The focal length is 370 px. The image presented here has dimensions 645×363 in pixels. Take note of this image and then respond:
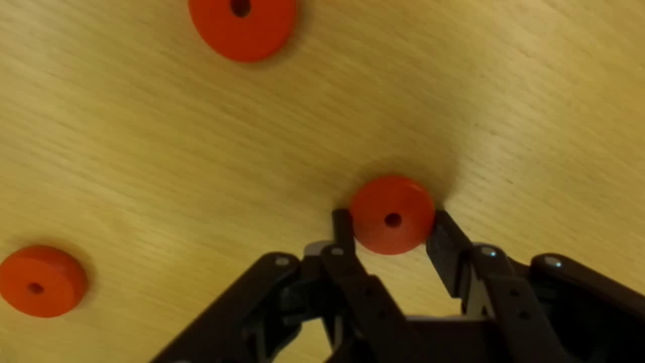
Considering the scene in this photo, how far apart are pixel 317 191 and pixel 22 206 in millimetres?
134

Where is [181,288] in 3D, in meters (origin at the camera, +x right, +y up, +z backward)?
(-0.072, -0.053, -0.188)

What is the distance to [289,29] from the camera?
0.130m

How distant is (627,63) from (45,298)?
272 mm

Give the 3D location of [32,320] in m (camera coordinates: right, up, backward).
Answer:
(-0.154, -0.073, -0.196)

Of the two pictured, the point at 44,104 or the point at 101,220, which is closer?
the point at 44,104

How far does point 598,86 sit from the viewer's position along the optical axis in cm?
14.7

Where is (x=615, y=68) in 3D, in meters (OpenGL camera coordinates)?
(0.113, 0.045, -0.144)

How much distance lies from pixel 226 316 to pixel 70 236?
12.5cm

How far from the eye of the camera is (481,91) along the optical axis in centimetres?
14.7

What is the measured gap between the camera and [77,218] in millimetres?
171

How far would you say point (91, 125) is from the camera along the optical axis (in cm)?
15.2

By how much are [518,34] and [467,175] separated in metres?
0.059

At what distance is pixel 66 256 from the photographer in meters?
0.177

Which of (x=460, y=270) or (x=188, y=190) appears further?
(x=188, y=190)

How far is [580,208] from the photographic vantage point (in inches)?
6.67

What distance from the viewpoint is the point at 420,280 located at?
18.6 centimetres

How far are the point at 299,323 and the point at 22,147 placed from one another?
13.9cm

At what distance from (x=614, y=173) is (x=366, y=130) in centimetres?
11.2

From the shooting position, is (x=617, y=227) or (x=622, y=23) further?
(x=617, y=227)

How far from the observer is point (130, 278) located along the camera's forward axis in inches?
7.27
